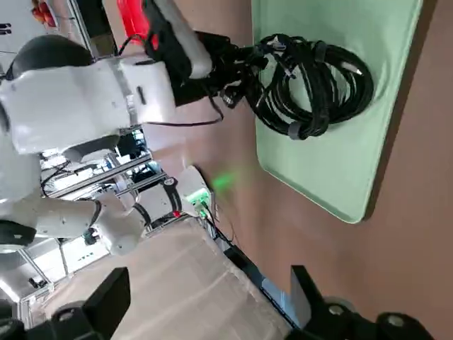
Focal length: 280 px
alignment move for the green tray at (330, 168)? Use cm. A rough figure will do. Right by 19 cm, up by 2 cm.
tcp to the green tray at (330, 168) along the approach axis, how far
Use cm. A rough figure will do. 33 cm.
